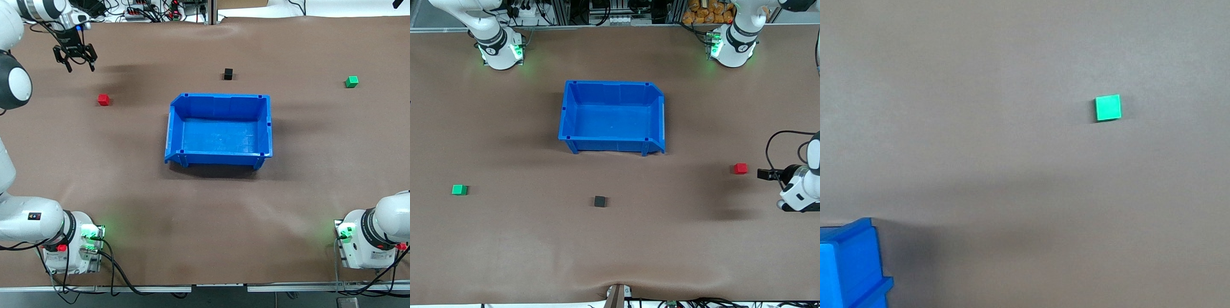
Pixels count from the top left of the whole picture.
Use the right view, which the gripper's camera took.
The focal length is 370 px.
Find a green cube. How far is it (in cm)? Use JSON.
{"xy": [1108, 109], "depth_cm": 56.5}
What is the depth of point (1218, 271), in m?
0.616
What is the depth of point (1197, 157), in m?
0.584
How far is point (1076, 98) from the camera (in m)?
0.589
